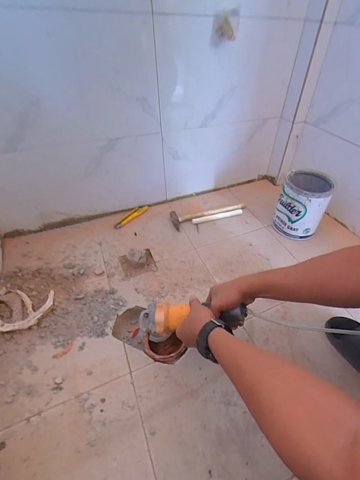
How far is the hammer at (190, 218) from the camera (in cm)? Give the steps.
Edge pixels: (169, 214), (245, 207)
Real span parallel to the image plane: about 31.1 cm
Apparent span = sqrt((245 - 169)^2 + (214 - 207)^2) = 76 px
Focal length: about 240 px
Depth = focal length * real span / apparent span = 240 * 31.1 / 76 = 98.2 cm
